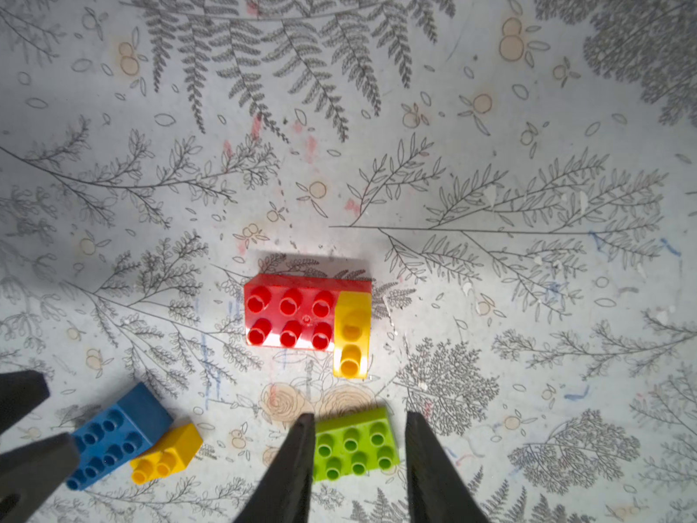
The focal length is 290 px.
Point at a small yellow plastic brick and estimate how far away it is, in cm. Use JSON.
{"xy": [173, 451], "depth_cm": 17.1}
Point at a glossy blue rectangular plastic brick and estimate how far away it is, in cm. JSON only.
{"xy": [123, 431], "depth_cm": 16.9}
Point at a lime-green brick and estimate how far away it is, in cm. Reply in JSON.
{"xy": [356, 449], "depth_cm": 16.9}
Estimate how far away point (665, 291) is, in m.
0.154
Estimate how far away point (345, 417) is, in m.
0.179
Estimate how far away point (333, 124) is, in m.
0.144
